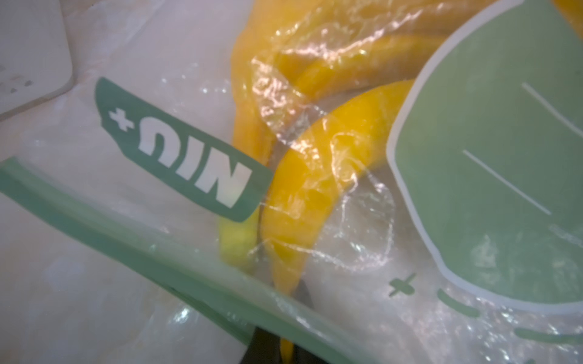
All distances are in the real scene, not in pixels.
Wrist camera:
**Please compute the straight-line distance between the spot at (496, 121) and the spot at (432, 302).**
7.6 centimeters

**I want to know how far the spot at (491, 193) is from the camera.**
7.4 centimeters

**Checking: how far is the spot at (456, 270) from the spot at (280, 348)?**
8.2 centimeters

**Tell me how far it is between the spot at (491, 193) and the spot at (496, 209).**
0.7 centimeters

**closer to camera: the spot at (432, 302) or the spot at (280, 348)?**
The spot at (280, 348)

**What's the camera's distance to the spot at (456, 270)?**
9.0 centimeters

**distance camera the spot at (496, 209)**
7.6 centimeters

